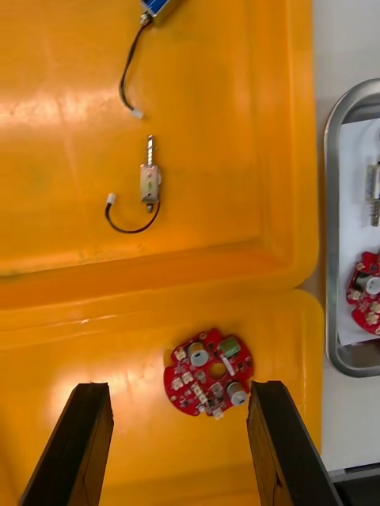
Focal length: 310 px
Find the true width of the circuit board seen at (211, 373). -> The estimated width of the circuit board seen at (211, 373) is 9.1 centimeters.
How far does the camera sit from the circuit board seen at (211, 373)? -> The circuit board seen at (211, 373) appears at a camera distance of 30.9 centimeters.
